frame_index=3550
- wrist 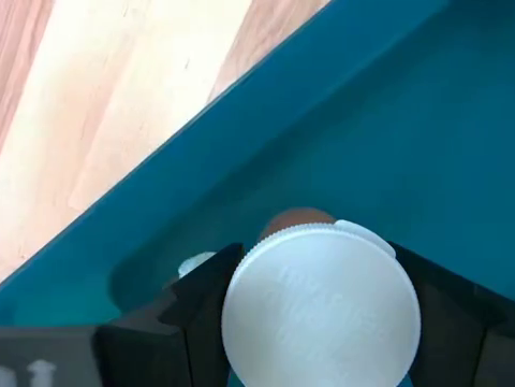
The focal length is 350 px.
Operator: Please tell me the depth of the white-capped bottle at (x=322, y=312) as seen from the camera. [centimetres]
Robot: 7.6 cm
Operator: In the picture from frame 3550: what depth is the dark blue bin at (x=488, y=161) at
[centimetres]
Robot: 14.8 cm
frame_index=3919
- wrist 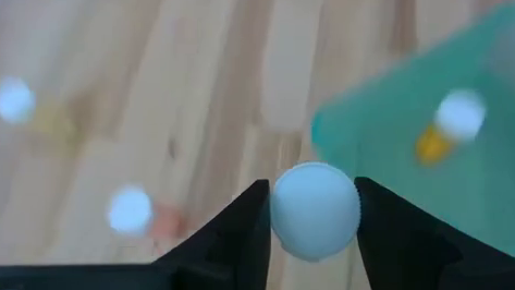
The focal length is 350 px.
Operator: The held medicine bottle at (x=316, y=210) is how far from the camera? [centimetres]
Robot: 10.0 cm
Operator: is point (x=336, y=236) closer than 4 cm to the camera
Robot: No
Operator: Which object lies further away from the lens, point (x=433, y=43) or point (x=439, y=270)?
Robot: Point (x=433, y=43)
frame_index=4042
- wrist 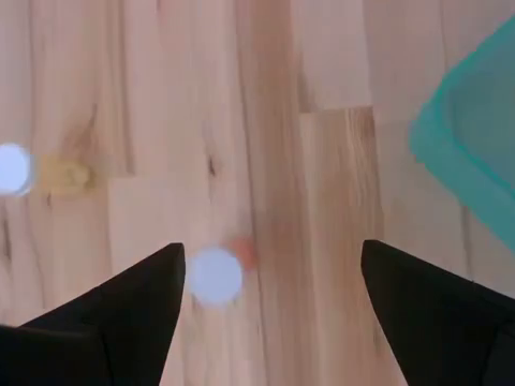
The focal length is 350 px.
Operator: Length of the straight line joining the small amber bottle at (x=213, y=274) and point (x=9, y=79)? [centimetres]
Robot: 21.7 cm
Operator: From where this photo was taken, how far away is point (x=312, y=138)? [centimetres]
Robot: 21.9 cm
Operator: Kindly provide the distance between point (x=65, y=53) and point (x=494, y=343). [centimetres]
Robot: 28.0 cm
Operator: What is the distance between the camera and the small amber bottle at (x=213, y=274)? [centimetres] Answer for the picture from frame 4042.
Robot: 16.0 cm
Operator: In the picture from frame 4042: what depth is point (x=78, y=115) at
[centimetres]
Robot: 23.6 cm
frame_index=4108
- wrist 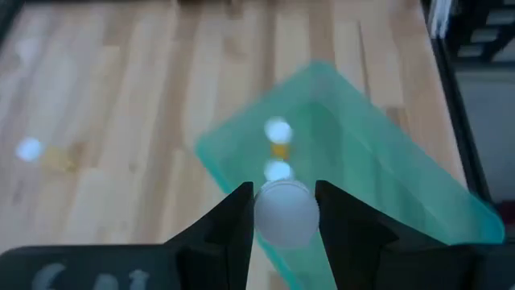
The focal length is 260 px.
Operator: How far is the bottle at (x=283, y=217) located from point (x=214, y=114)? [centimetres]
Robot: 29.2 cm
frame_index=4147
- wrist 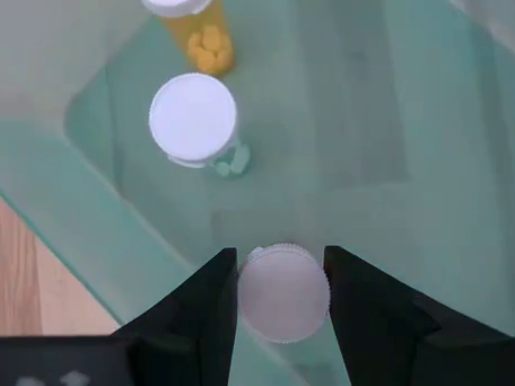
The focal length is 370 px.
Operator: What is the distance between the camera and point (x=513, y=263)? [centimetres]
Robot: 15.4 cm
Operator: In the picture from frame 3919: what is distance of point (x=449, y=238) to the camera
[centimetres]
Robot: 6.5 cm
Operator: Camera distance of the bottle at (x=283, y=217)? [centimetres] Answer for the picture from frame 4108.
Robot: 9.9 cm
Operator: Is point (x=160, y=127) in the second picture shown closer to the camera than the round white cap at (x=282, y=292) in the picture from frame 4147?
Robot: No
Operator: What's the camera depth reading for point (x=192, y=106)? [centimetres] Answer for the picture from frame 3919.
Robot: 30.0 cm
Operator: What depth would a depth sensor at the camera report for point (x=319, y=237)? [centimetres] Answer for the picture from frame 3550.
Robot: 7.5 cm
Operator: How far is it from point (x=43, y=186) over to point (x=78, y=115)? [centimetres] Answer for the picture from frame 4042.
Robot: 6.3 cm
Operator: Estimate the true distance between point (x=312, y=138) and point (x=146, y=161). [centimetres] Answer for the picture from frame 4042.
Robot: 11.0 cm
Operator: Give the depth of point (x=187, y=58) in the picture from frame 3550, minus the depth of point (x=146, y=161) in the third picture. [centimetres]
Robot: -6.2 cm
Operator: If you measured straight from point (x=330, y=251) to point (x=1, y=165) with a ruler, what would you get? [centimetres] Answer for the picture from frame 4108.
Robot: 48.7 cm
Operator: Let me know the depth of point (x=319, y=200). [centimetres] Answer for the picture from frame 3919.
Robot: 10.0 cm
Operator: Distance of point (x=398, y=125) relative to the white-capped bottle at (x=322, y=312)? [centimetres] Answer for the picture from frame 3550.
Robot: 10.6 cm
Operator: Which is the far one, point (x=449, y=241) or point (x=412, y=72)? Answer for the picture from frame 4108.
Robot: Point (x=412, y=72)
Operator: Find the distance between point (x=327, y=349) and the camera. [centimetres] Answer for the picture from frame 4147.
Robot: 15.7 cm
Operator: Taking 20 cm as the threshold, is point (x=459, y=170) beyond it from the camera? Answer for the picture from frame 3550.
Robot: No
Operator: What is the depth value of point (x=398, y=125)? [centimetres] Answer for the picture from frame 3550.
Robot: 15.1 cm
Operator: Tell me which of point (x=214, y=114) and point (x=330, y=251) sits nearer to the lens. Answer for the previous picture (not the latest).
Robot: Point (x=330, y=251)
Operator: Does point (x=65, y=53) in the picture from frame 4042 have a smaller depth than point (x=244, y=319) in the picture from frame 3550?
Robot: No
